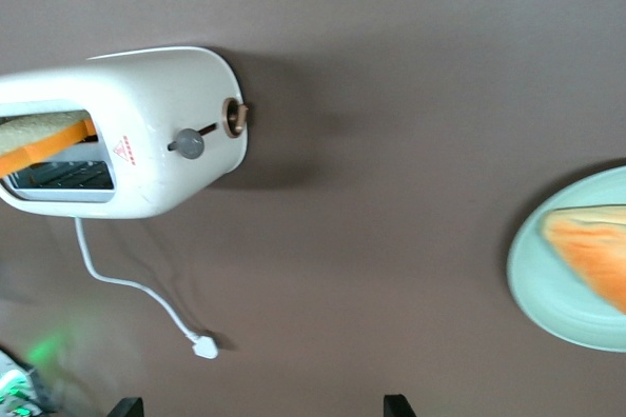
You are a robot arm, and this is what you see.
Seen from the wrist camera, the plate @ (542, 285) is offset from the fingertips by 0.264 m right.
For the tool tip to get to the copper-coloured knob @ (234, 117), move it 0.051 m left, 0.156 m up and 0.272 m forward.
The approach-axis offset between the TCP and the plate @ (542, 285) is 0.262 m.
